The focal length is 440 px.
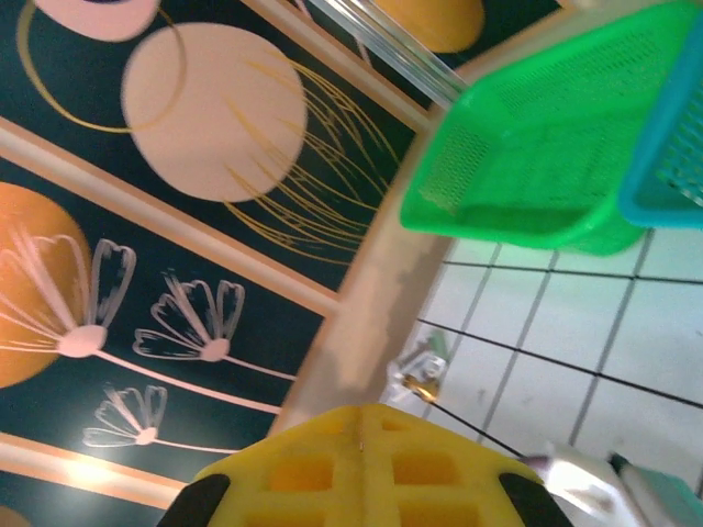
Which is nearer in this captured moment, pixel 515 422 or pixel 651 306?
pixel 651 306

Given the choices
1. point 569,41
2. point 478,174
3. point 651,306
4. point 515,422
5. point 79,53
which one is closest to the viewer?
point 651,306

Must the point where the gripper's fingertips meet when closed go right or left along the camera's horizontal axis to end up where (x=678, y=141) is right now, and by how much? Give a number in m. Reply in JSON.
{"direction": "right", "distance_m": 0.257}

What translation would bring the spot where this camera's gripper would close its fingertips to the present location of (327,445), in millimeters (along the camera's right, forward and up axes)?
(-6, -21, 5)

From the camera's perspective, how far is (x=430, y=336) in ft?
2.076

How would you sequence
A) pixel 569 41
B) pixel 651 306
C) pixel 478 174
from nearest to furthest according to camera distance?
pixel 651 306, pixel 569 41, pixel 478 174

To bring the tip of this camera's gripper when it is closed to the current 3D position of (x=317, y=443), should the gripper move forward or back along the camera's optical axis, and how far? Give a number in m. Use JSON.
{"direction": "back", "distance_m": 0.020}

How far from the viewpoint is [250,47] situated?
629 millimetres

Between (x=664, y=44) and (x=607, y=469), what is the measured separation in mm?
425

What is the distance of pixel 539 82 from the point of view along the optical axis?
1.889 feet

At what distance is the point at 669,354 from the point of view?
35.6 centimetres

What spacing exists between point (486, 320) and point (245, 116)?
443 millimetres

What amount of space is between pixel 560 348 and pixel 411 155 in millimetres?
425

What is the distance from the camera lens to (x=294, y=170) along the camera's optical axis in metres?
0.669

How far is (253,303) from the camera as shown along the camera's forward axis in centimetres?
65.4

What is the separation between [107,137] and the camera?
1.852ft

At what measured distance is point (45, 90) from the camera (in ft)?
1.755

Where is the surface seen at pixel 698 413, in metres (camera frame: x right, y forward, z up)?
(0.259, 0.321, -0.109)

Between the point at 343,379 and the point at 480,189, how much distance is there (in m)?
0.381

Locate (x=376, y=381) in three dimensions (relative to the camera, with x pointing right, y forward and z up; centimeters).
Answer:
(4.3, 74.3, -19.4)

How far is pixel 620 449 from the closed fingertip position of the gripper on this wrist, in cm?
36.0

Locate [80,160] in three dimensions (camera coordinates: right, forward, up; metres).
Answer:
(-0.349, 0.554, 0.138)

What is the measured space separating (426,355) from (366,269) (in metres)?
0.200

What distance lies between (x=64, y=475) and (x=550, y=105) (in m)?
0.823

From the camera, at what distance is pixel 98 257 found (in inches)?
22.39

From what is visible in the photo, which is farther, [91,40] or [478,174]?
[478,174]

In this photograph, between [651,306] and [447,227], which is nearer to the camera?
[651,306]
